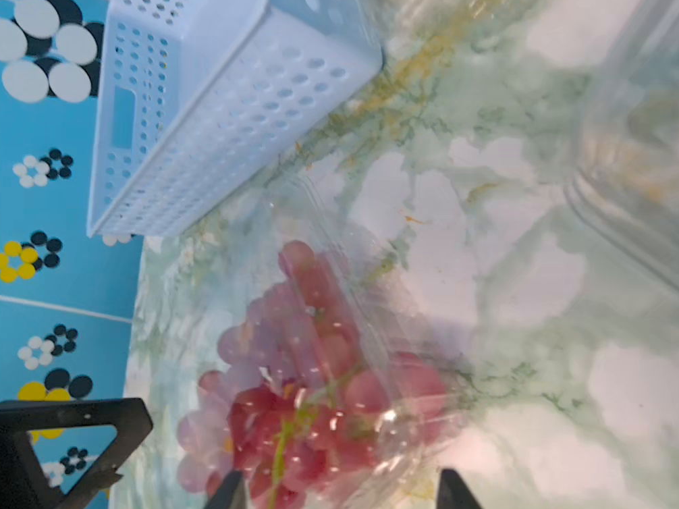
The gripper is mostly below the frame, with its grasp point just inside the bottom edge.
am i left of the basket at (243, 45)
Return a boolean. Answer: false
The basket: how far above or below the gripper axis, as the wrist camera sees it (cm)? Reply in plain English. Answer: The TCP, moving up or down in the tool frame to center on the basket, needs to go 6.9 cm up.
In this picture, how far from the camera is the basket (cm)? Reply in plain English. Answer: From the look of it, the basket is 21.2 cm from the camera.
